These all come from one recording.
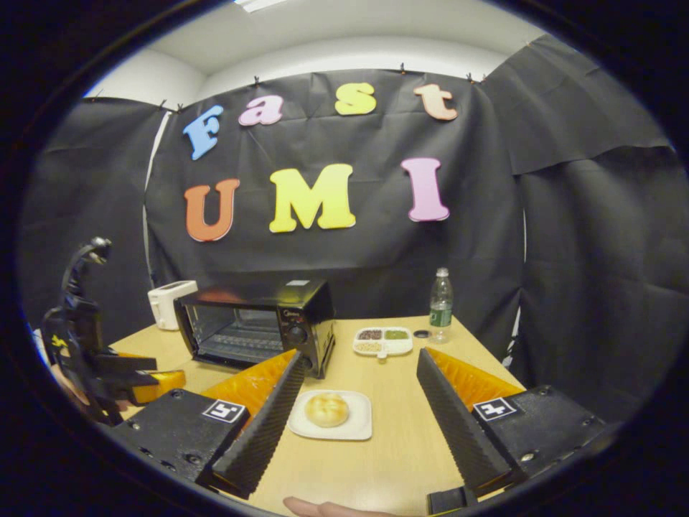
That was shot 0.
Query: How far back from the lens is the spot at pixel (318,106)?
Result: The camera is 0.893 m from the spot at pixel (318,106).
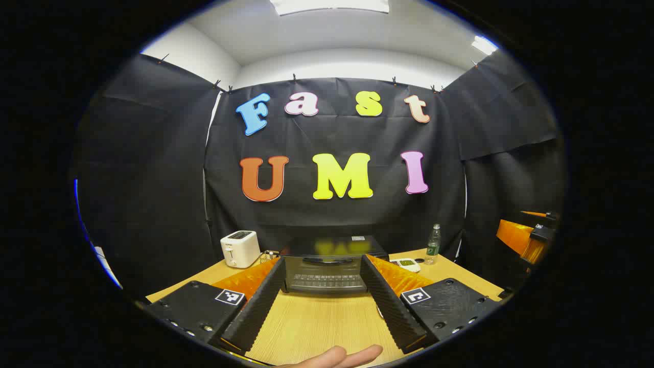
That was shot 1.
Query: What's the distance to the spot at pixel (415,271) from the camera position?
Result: I'd say 0.486 m.
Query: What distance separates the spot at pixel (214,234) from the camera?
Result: Roughly 0.854 m.
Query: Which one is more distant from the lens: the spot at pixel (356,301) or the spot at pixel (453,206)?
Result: I'd go with the spot at pixel (453,206).
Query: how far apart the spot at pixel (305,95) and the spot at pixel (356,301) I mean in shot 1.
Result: 1.282 m
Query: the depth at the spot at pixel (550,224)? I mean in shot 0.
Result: Close to 0.600 m.
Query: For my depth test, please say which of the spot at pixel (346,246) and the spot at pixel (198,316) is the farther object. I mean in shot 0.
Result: The spot at pixel (346,246) is deeper.
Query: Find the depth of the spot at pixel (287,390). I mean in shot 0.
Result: 0.106 m.
